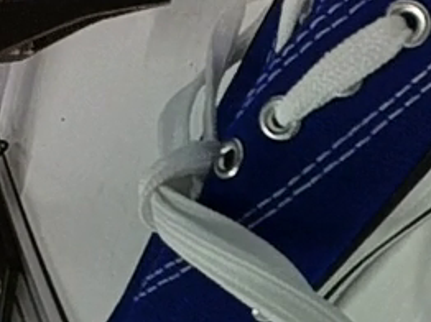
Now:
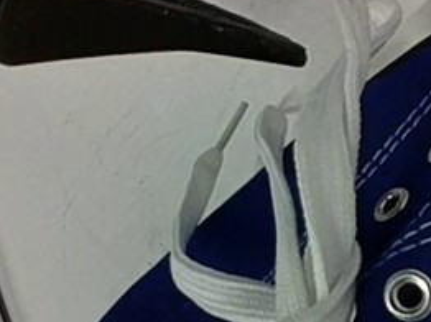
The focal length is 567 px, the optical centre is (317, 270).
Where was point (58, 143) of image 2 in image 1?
[98, 209]
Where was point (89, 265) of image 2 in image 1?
hidden
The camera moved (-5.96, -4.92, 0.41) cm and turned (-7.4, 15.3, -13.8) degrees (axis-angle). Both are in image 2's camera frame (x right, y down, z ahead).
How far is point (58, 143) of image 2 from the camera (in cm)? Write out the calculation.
In image 1: (98, 209)
Lens distortion: too large to triangulate
Depth ≈ 26.0 cm
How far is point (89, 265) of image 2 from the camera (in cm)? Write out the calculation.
In image 1: hidden, so can't triangulate
Depth ≈ 23.9 cm
